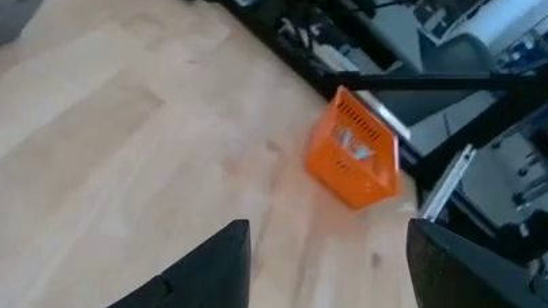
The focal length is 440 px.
(1) How far must the jaws travel forward to reach the level of the orange basket at (351,160)? Use a full sentence.
Solution: The fingertips would come level with the orange basket at (351,160) after a forward move of 36.9 centimeters.
(2) Which way is the orange basket at (351,160) from the fingertips, left or right, and how far? Use a full sentence.
Solution: Relative to the jaws, the side-to-side position of the orange basket at (351,160) is 6.2 centimeters to the right.
